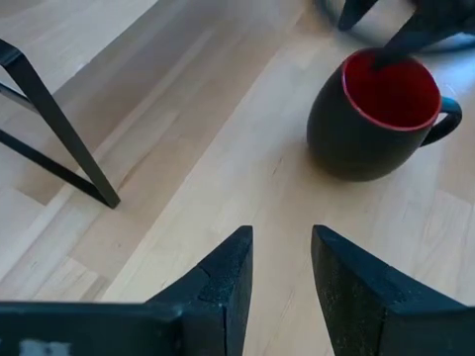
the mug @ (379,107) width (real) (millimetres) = 120
